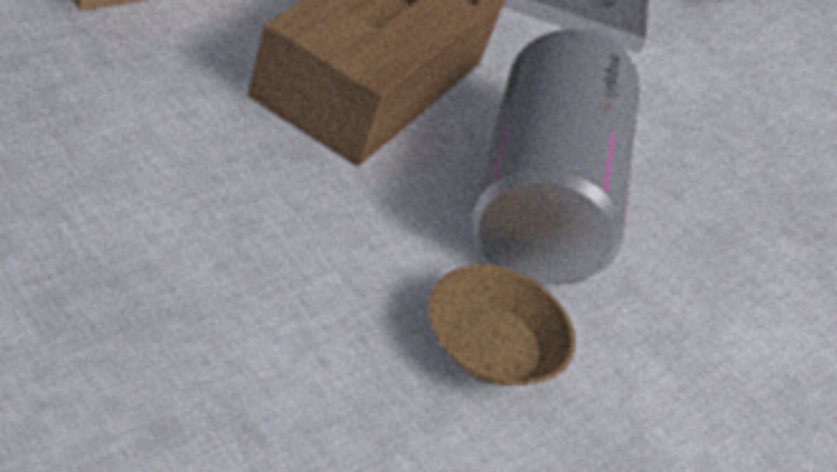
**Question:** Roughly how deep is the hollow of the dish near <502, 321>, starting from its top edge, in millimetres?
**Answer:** 13 mm

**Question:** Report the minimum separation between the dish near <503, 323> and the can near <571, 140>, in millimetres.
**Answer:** 11 mm

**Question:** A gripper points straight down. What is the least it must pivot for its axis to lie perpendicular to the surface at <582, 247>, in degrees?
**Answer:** 90 degrees

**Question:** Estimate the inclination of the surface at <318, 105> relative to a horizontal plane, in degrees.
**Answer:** 90 degrees

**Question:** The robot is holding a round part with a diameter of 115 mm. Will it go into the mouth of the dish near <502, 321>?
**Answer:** No

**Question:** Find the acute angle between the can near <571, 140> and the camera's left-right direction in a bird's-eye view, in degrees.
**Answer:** 78 degrees

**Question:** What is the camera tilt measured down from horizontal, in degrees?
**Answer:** 42 degrees

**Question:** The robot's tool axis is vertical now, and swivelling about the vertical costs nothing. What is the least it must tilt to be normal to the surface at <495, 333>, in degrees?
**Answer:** 0 degrees

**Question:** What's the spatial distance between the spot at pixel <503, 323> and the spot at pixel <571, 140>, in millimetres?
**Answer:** 85 mm

